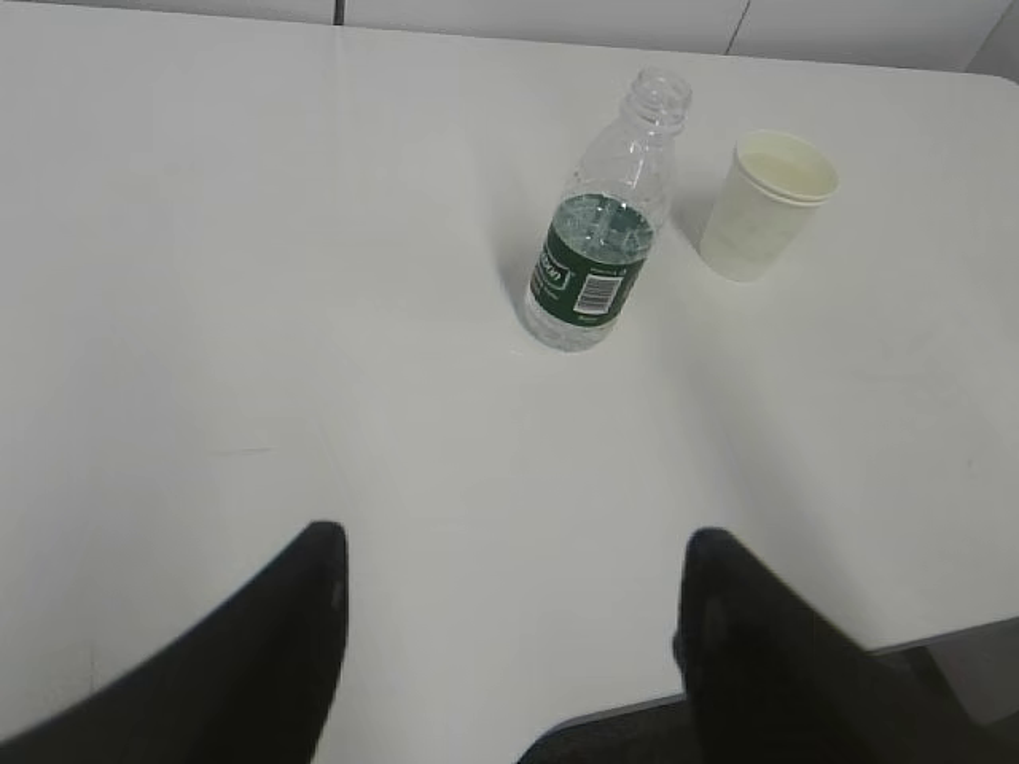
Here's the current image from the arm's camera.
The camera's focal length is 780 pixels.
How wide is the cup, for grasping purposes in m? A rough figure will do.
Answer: 0.06 m
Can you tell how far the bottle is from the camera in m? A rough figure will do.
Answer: 0.43 m
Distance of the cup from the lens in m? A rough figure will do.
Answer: 0.51 m
